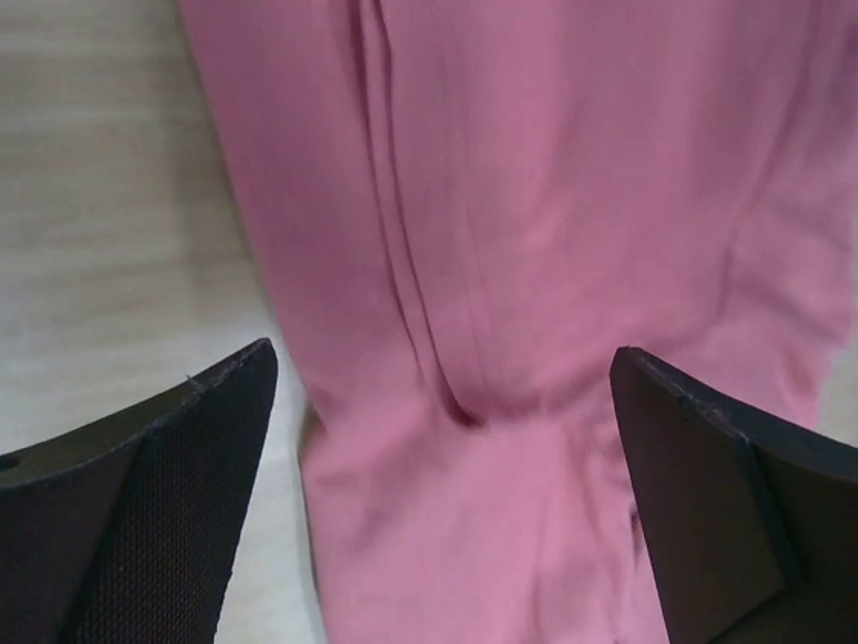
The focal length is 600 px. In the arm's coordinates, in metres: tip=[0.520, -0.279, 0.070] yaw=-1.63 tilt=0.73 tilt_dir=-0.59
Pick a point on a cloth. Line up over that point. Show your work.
Cloth: pixel (546, 139)
Going straight down, the gripper lands at: (388, 302)
Offset right in the image ≈ 0.054 m
Offset up in the image ≈ 0.050 m
Image right, in the arm's axes = (cos(yaw), sin(yaw)) = (cos(-1.63), sin(-1.63)) = (-0.059, -0.998)
Image up, in the arm's axes = (-sin(yaw), cos(yaw)) = (0.998, -0.059)
Move = offset right × image right + offset up × image up = 0.054 × (-0.059, -0.998) + 0.050 × (0.998, -0.059) = (0.047, -0.057) m
New position = tip + move = (0.520, -0.279) + (0.047, -0.057) = (0.567, -0.336) m
Distance to move = √(0.047² + (-0.057)²) = 0.074 m
Lined up to begin with (within 0.02 m)? 0.074 ≥ 0.02, so no
